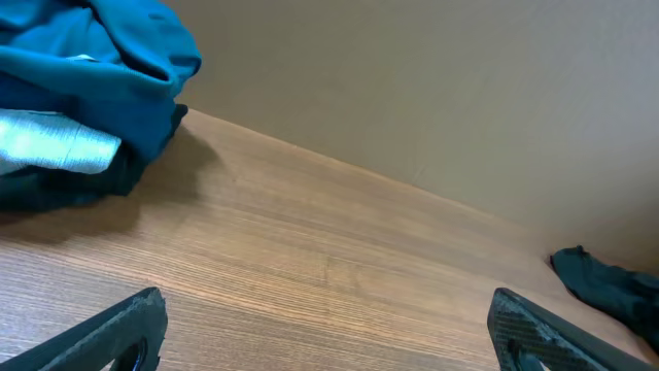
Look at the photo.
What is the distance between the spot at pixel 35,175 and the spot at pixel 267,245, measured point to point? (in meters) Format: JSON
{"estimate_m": 0.208}
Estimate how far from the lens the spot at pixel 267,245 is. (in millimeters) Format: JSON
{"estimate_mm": 370}
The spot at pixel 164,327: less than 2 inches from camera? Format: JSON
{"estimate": false}
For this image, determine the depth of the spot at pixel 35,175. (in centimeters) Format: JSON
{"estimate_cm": 25.3}
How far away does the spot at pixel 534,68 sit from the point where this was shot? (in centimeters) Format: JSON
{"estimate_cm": 55.5}
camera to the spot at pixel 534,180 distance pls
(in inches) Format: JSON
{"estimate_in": 26.6}
